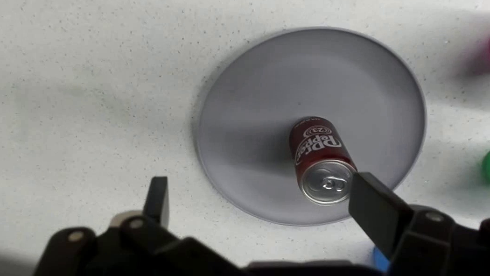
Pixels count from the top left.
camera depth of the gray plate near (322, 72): 387 mm.
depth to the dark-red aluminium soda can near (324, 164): 323 mm.
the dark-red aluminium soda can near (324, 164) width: 52 mm.
